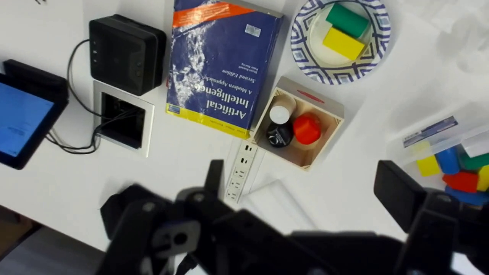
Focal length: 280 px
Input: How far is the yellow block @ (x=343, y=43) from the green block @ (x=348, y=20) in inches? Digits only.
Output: 1.4
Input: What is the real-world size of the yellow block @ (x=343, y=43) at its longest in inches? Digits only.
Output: 2.5
